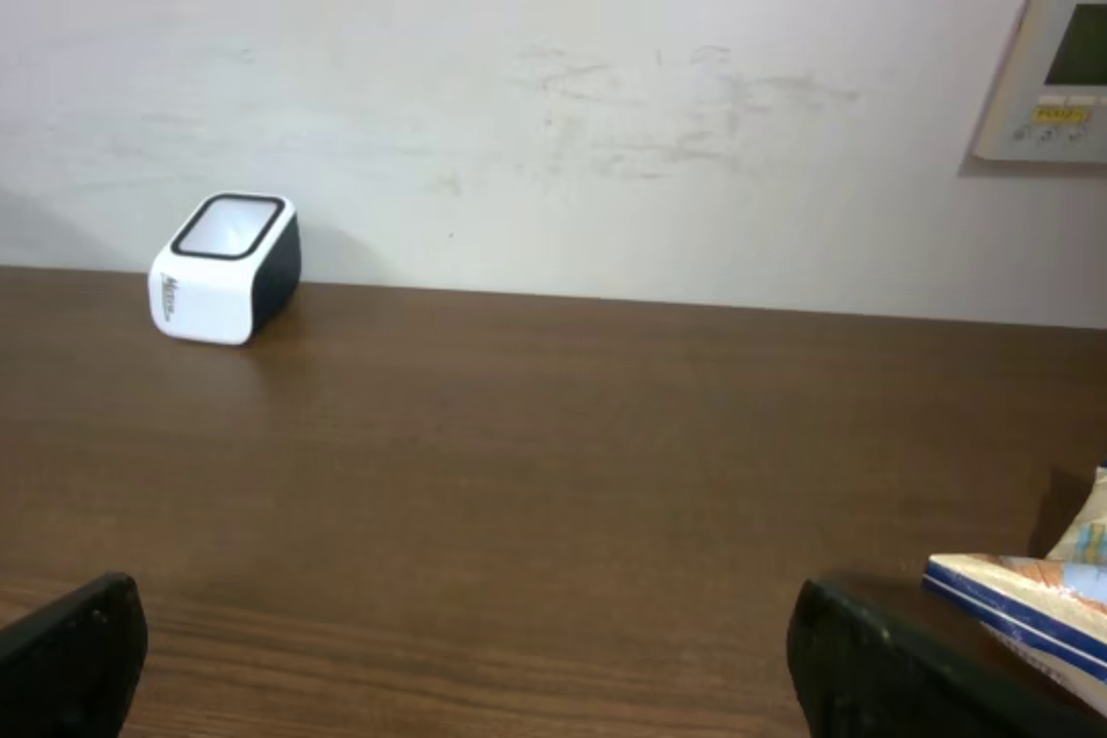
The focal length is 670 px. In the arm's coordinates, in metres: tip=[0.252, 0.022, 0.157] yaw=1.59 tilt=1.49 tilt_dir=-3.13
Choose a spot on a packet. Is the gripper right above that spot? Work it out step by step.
Packet: pixel (1054, 575)
Where the gripper would land: below the image
Offset right in the image ~ 0.225 m
Offset up in the image ~ 0.116 m
Image right, in the arm's axes = (cos(yaw), sin(yaw)) = (cos(1.59), sin(1.59)) = (-0.019, 1.000)
Image up, in the arm's axes = (-sin(yaw), cos(yaw)) = (-1.000, -0.019)
Move = offset right * image right + offset up * image up = 0.225 * (-0.019, 1.000) + 0.116 * (-1.000, -0.019) = (-0.120, 0.223) m
Target = tip + move = (0.252, 0.022) + (-0.120, 0.223) = (0.132, 0.245) m
Distance to move = sqrt((-0.120)**2 + 0.223**2) = 0.253 m
Lined up (within 0.02 m)? 0.253 >= 0.02, so no
